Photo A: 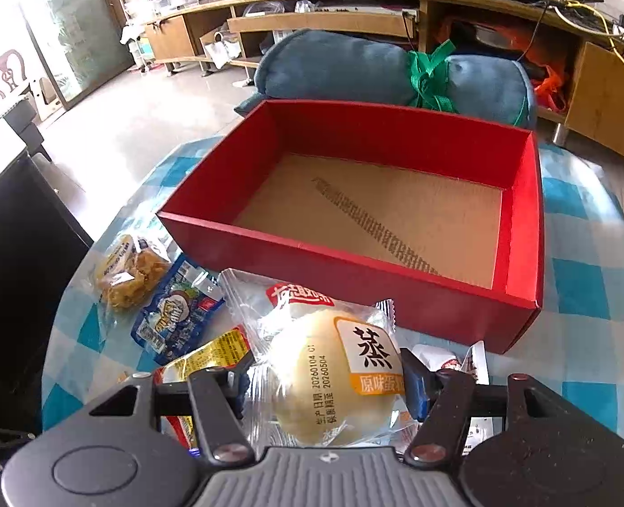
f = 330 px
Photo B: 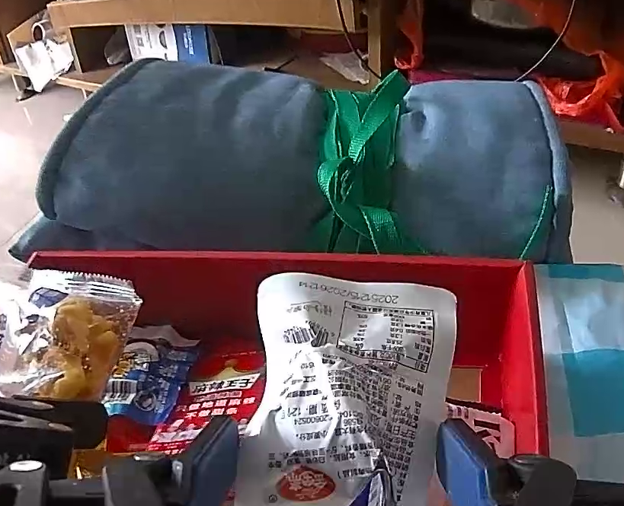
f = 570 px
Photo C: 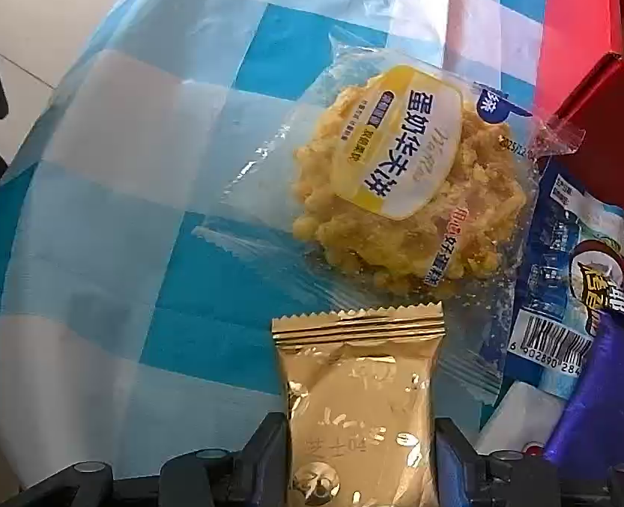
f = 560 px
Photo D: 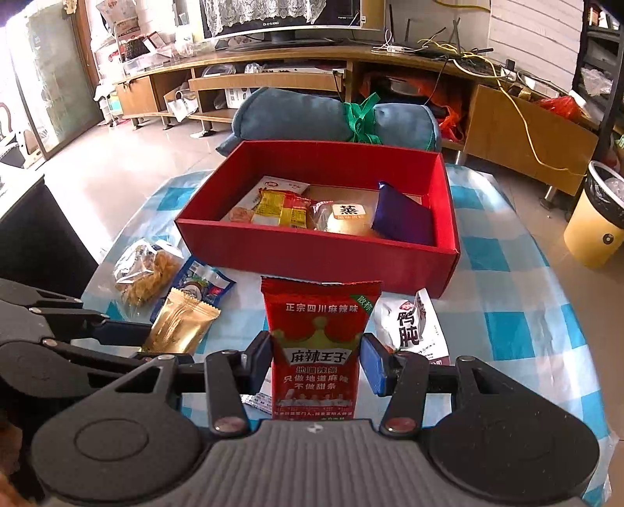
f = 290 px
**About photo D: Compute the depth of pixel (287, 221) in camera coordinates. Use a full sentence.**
Judging by eye, pixel (287, 221) is 32.3 centimetres from the camera.

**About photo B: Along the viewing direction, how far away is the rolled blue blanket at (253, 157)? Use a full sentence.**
Looking through the camera, the rolled blue blanket at (253, 157) is about 36.4 centimetres away.

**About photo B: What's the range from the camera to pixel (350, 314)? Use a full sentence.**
The z-distance from the camera to pixel (350, 314) is 16.3 centimetres.

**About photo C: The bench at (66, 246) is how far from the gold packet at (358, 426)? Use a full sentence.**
Going straight from the gold packet at (358, 426) to the bench at (66, 246) covers 10.6 centimetres.

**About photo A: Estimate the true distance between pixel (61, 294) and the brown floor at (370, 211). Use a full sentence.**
The 3D distance between pixel (61, 294) and the brown floor at (370, 211) comes to 51.8 centimetres.

